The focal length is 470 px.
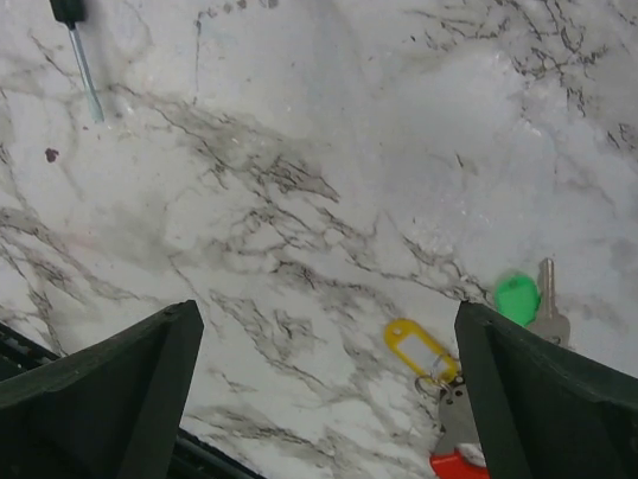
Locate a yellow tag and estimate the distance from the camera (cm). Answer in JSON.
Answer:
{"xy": [418, 346], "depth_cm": 26.5}

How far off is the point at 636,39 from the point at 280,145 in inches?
6.62

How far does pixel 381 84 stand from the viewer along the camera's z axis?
22.3 cm

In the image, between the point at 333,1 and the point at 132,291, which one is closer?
the point at 333,1

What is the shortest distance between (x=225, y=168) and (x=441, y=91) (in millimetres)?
119

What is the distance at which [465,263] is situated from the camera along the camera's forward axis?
0.797 feet

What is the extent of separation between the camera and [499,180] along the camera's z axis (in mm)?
225

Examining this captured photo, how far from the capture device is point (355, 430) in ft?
0.978

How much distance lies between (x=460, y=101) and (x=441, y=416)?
0.590ft

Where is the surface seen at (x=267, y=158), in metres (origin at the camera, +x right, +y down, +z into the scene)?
(-0.027, -0.043, 0.249)

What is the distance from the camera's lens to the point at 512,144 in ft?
0.714

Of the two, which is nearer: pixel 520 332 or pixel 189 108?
pixel 520 332

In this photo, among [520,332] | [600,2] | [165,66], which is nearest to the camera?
[520,332]

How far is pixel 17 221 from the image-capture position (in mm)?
302

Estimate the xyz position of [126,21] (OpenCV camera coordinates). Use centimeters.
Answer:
(-9.7, -11.0, 24.1)

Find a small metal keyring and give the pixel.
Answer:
[434,382]

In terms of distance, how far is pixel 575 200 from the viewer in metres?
0.219

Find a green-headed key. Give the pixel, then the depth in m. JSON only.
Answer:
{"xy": [517, 298], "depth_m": 0.238}

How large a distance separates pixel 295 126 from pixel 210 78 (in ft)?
0.163

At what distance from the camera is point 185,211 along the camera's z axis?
0.271 metres
